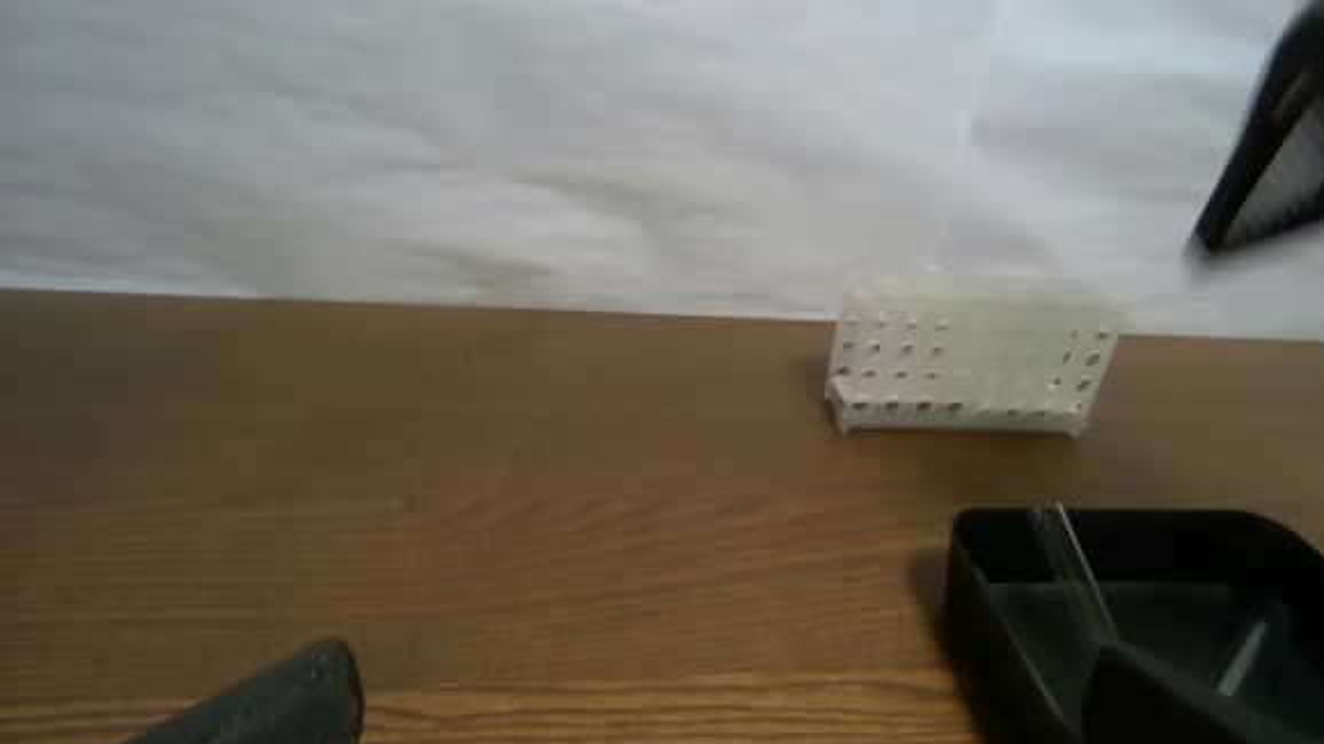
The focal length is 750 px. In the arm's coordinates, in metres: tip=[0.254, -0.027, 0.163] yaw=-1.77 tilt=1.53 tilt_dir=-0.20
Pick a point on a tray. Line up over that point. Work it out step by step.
Tray: at (1006, 642)
Spot straight below the gripper: below the image
Error right in the image ~ 0.121 m
Error up in the image ~ 0.159 m
Image right, in the arm's axes = (cos(yaw), sin(yaw)) = (cos(-1.77), sin(-1.77)) = (-0.198, -0.980)
Image up, in the arm's axes = (-sin(yaw), cos(yaw)) = (0.980, -0.198)
Move = error right * image right + error up * image up = 0.121 * (-0.198, -0.980) + 0.159 * (0.980, -0.198) = (0.132, -0.150) m
Target = tip + move = (0.254, -0.027) + (0.132, -0.150) = (0.386, -0.177) m
Distance to move = sqrt(0.132**2 + (-0.150)**2) = 0.200 m
Lined up before the move (within 0.02 m)? 0.200 >= 0.02, so no
